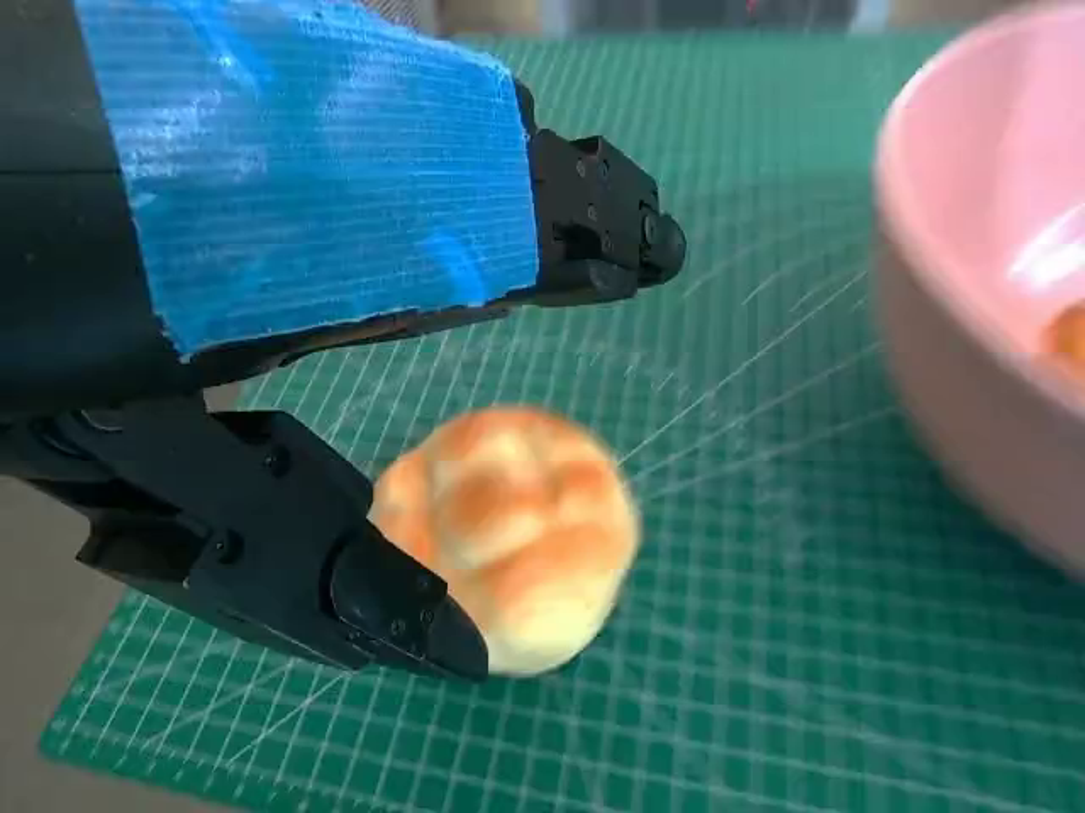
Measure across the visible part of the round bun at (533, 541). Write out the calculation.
True size ≈ 7.1 cm
Opposite edges: (442, 424), (601, 628)
Size in pixels = √((601 - 442)² + (628 - 424)²) = 259 px
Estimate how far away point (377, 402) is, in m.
0.257
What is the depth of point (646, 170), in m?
0.328
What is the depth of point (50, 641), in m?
0.214
